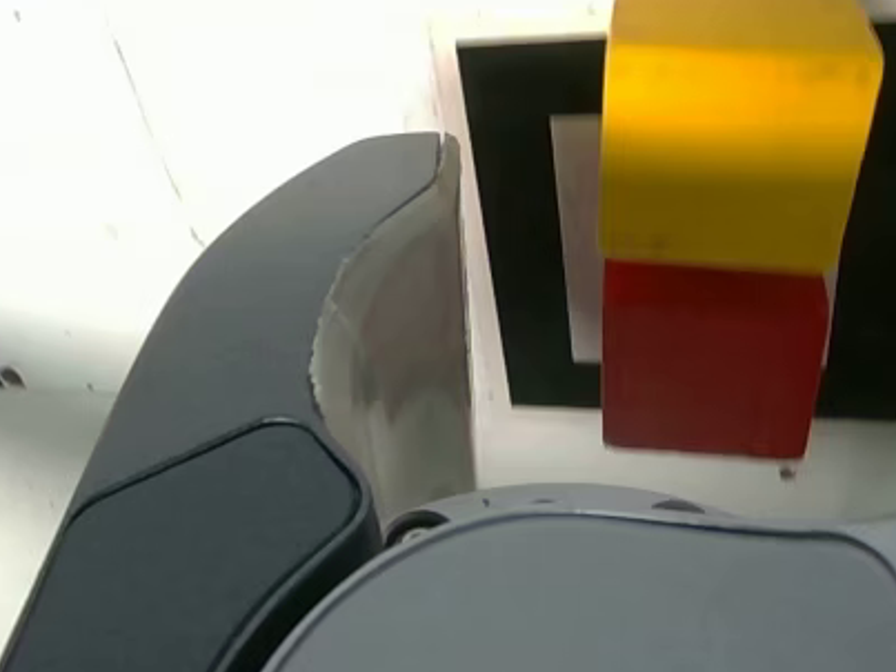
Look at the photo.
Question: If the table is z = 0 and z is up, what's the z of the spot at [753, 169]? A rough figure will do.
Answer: 2 in.

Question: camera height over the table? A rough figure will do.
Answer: 7 in.

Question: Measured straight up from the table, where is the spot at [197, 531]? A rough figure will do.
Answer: 5 in.

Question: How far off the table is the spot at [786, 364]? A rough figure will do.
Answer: 2 in.

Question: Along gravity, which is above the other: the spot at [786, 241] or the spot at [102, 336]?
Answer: The spot at [786, 241].

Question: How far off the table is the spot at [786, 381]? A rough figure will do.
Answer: 2 in.

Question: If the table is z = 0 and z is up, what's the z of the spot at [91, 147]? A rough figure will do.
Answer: 0 in.

